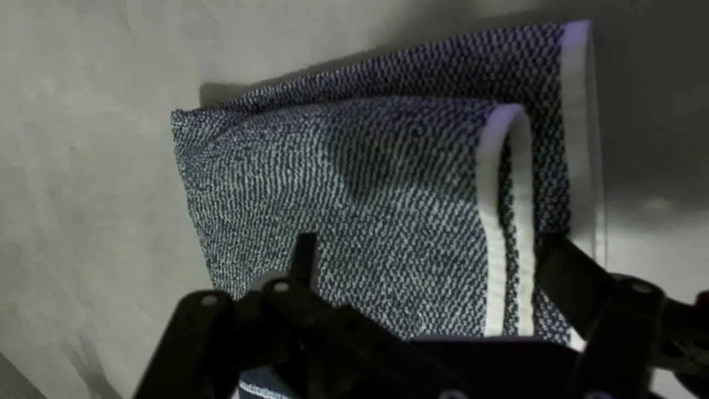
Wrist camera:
- lens-to-surface at 676,90 distance: 15 centimeters.
- lens-to-surface at 155,139 distance: 30 centimeters.
- lens-to-surface at 72,154 distance: 36 centimeters.
- lens-to-surface at 350,23 distance: 20 centimeters.
